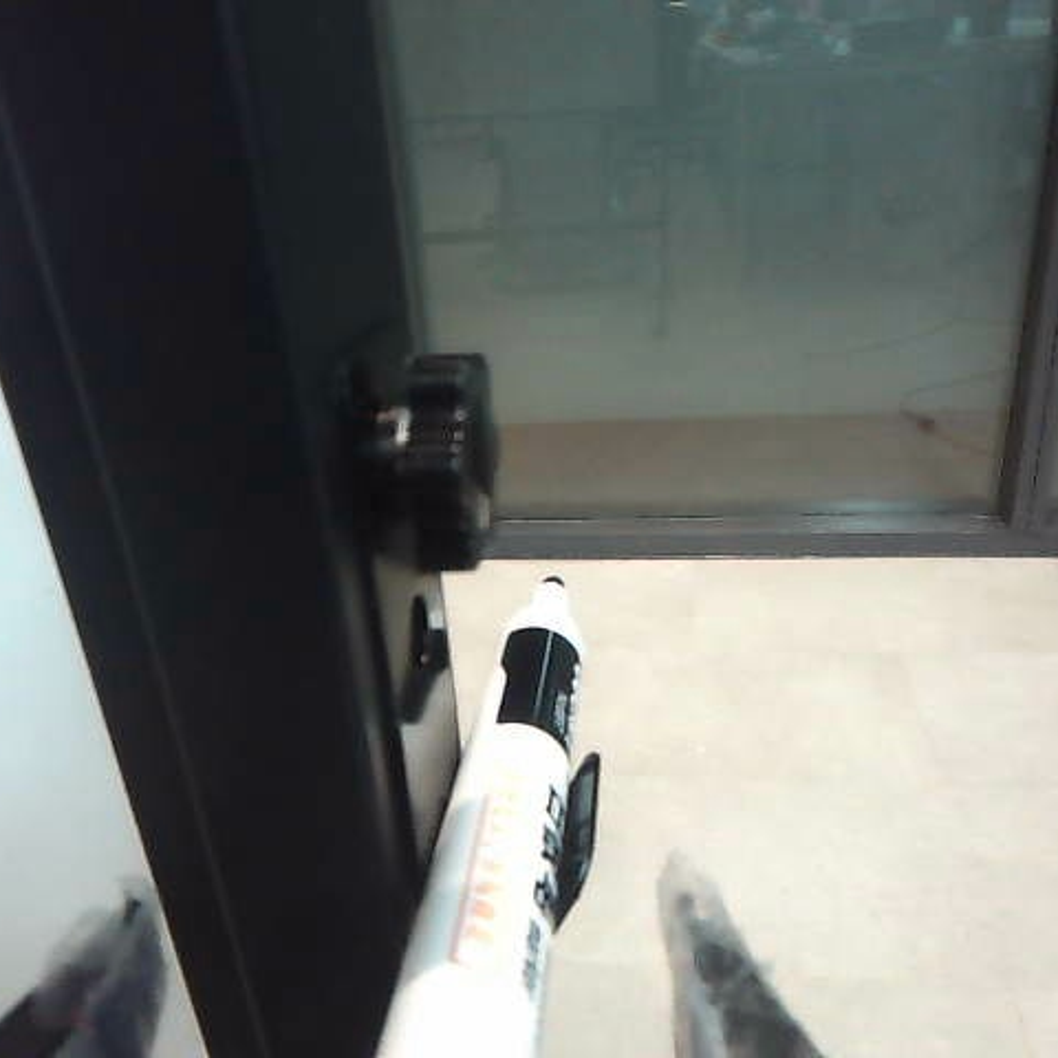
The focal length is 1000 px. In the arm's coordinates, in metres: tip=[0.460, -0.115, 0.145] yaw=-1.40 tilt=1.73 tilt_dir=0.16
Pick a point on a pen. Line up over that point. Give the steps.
Pen: pixel (505, 862)
Going straight down, the gripper lands at: (418, 965)
Error right in the picture: about 0.007 m
Error up in the picture: about 0.014 m
Picture right, in the arm's axes = (cos(yaw), sin(yaw)) = (cos(-1.40), sin(-1.40)) = (0.170, -0.985)
Picture up, in the arm's axes = (-sin(yaw), cos(yaw)) = (0.985, 0.170)
Move = error right * picture right + error up * picture up = 0.007 * (0.170, -0.985) + 0.014 * (0.985, 0.170) = (0.015, -0.005) m
Goal = tip + move = (0.460, -0.115) + (0.015, -0.005) = (0.475, -0.120) m
Length of the move = sqrt(0.015^2 + (-0.005)^2) = 0.016 m
Lined up to begin with (within 0.02 m)? 0.016 < 0.02, so yes
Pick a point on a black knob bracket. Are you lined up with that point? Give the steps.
Black knob bracket: pixel (430, 452)
Going straight down, the gripper lands at: (418, 965)
Error right in the picture: about 0.004 m
Error up in the picture: about 0.017 m
Picture right, in the arm's axes = (cos(yaw), sin(yaw)) = (cos(-1.40), sin(-1.40)) = (0.170, -0.985)
Picture up, in the arm's axes = (-sin(yaw), cos(yaw)) = (0.985, 0.170)
Move = error right * picture right + error up * picture up = 0.004 * (0.170, -0.985) + 0.017 * (0.985, 0.170) = (0.017, -0.001) m
Goal = tip + move = (0.460, -0.115) + (0.017, -0.001) = (0.477, -0.116) m
Length of the move = sqrt(0.017^2 + (-0.001)^2) = 0.017 m
Lined up (within 0.02 m)? 0.017 < 0.02, so yes
